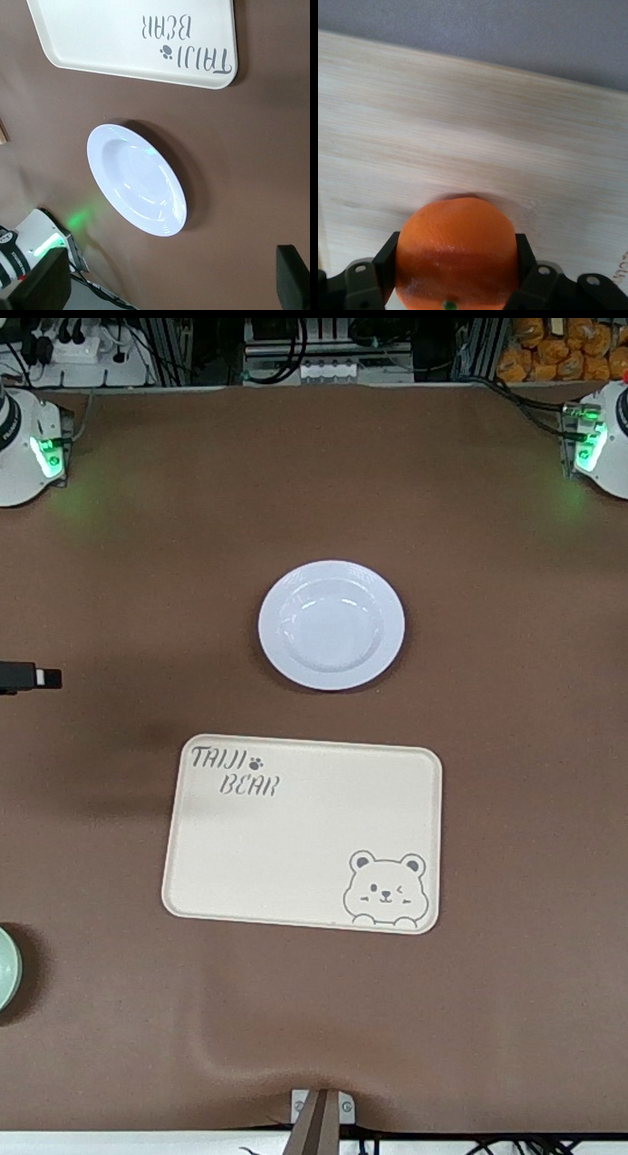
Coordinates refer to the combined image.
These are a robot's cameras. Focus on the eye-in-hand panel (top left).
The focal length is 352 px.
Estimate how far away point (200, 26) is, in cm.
40.3
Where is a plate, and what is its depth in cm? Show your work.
Position in the image: (136, 180)
Edges: (90, 134), (183, 227)
Span in pixels = sqrt((183 - 90)**2 + (227 - 134)**2) = 132 px
True span ~ 21.8 cm
Distance = focal length * true span / span in pixels = 352 * 21.8 / 132 = 58.1 cm
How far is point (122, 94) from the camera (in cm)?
54.9
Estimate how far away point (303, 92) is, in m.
0.368
